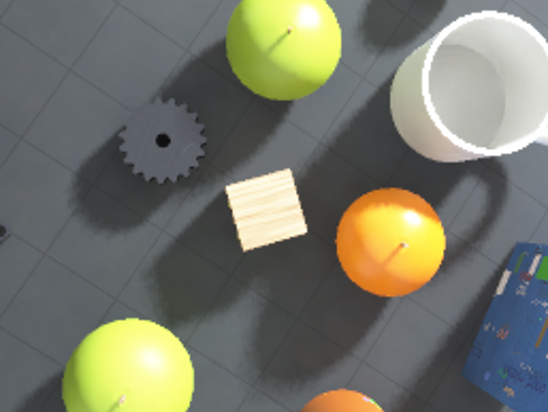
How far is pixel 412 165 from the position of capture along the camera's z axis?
1.660ft

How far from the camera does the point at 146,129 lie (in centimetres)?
47.0

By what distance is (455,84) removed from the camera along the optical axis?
50.4 centimetres

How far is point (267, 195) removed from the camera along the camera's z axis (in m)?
0.461

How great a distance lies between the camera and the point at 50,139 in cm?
48.9

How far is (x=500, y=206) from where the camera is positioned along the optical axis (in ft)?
1.674

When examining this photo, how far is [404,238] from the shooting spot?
446mm

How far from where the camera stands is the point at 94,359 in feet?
1.426
